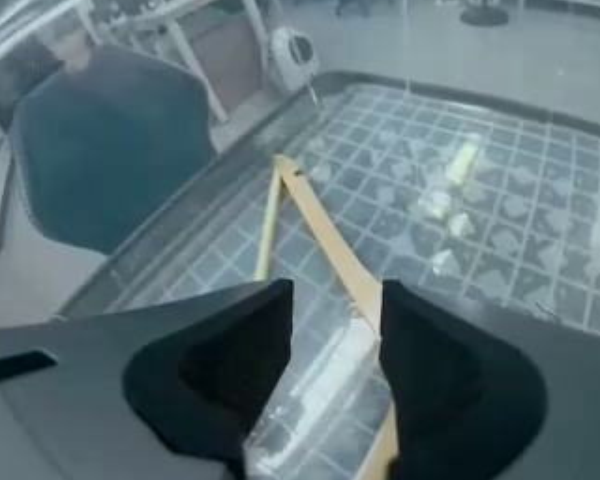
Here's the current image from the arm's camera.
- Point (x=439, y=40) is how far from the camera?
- 9 in.
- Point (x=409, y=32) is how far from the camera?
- 10 in.
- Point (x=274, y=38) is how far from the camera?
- 11 in.
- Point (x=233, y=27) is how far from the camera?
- 9 in.
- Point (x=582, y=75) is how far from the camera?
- 6 in.
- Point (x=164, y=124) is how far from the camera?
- 10 in.
